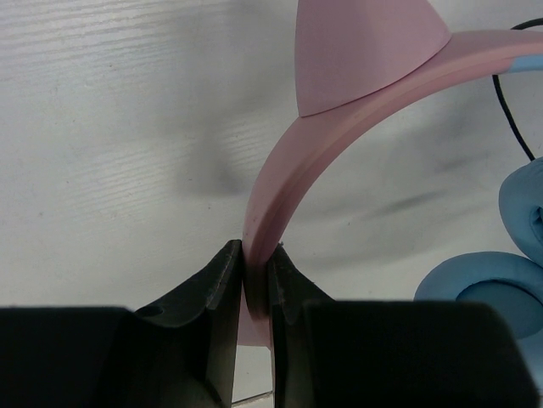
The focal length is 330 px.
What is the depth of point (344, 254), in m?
0.298
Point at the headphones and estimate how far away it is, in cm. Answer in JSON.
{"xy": [372, 57], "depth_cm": 9.1}
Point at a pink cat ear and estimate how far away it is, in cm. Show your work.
Position in the image: (357, 46)
Edge pixels: (295, 58), (430, 58)
Size in the image = 430 - 295 = 135 px
Actual size ~ 3.8 cm
Depth = focal length * actual size / size in the image = 330 * 3.8 / 135 = 9.3 cm
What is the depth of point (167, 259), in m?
0.261
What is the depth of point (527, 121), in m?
0.272
